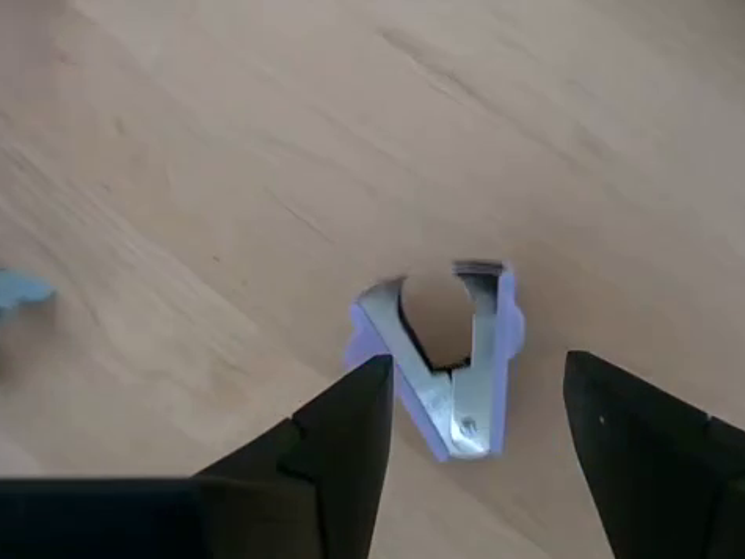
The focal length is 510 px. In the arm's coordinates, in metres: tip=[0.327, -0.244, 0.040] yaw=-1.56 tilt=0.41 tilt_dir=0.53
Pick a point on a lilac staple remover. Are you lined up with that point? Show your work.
Lilac staple remover: at (452, 398)
Going straight down, the gripper lands at: (486, 361)
Offset right in the image ≈ -0.010 m
Offset up in the image ≈ -0.011 m
Image right, in the arm's axes = (cos(yaw), sin(yaw)) = (cos(-1.56), sin(-1.56)) = (0.011, -1.000)
Image up, in the arm's axes = (-sin(yaw), cos(yaw)) = (1.000, 0.011)
Move = offset right × image right + offset up × image up = -0.010 × (0.011, -1.000) + (-0.011) × (1.000, 0.011) = (-0.011, 0.010) m
Target = tip + move = (0.327, -0.244) + (-0.011, 0.010) = (0.316, -0.234) m
Distance to move = √((-0.011)² + 0.010²) = 0.015 m
Lined up (within 0.02 m)? 0.015 < 0.02, so yes
